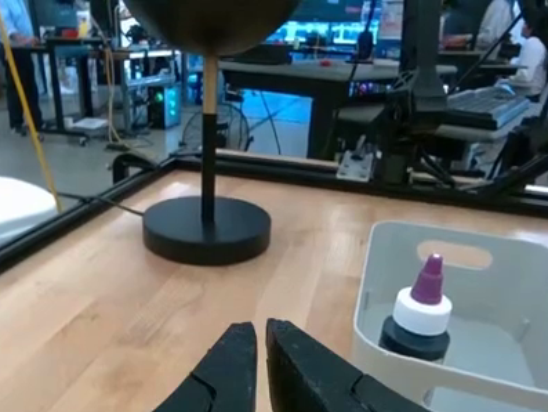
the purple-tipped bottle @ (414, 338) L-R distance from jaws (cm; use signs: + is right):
9.7
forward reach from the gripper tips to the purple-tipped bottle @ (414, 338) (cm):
11.3
